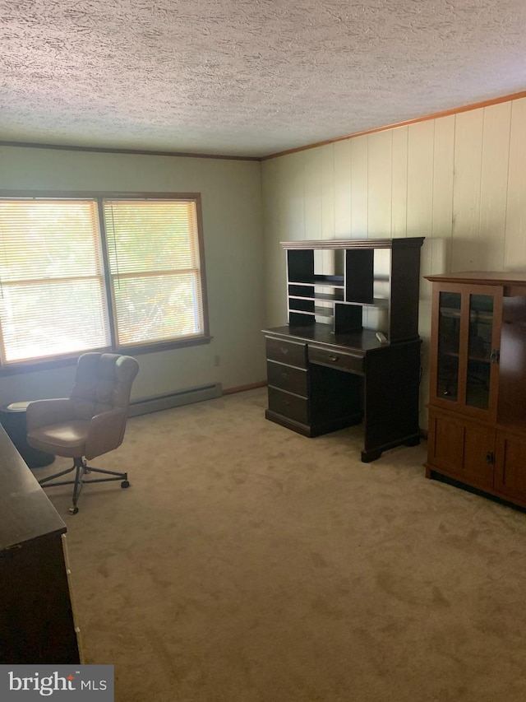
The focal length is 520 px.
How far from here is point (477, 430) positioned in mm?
3234

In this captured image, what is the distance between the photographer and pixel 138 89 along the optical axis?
282 centimetres

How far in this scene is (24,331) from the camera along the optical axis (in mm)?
4430

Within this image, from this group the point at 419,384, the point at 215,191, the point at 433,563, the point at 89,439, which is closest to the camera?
the point at 433,563

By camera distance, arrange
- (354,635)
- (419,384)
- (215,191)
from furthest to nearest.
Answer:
(215,191), (419,384), (354,635)

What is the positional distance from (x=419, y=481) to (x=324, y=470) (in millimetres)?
652

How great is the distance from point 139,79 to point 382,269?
2.42 m

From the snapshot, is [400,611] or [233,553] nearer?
[400,611]

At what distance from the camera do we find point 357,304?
4164mm

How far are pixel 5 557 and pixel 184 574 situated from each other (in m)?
1.23

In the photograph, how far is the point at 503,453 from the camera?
3.10m

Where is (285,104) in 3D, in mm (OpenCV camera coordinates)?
(142, -1545, 3285)

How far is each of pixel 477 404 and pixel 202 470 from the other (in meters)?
1.93

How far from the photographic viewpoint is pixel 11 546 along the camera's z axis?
1576 millimetres

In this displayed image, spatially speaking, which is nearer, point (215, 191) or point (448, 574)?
point (448, 574)

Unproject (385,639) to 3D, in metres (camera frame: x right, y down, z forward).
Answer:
(0.51, 1.19, 2.15)

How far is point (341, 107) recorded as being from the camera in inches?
135

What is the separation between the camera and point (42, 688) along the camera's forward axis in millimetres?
1653

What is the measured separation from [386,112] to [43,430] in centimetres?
320

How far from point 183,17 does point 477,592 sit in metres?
2.71

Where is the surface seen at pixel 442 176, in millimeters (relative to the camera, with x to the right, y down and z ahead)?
(1305, -1266, 3795)

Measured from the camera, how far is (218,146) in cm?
471
